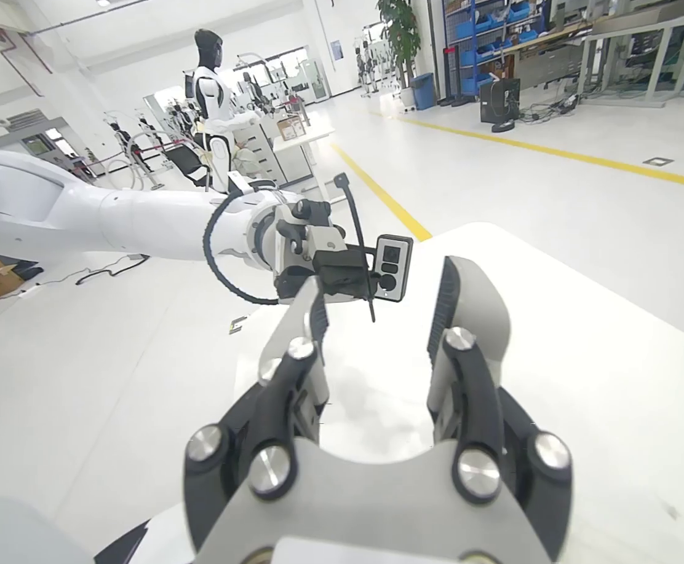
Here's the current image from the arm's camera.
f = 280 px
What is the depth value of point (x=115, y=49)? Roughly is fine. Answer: 5.2 metres
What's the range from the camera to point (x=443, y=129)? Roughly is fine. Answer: 3.6 metres
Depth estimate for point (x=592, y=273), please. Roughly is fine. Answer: 1.2 metres
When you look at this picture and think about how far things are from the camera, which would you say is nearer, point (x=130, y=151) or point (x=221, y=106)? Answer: Point (x=221, y=106)
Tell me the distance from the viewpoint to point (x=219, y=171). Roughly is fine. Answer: 2.8 metres
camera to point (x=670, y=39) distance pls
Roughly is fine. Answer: 2.0 metres
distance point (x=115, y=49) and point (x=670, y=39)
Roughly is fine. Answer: 7.7 metres
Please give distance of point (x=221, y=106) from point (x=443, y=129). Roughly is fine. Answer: 2.7 metres
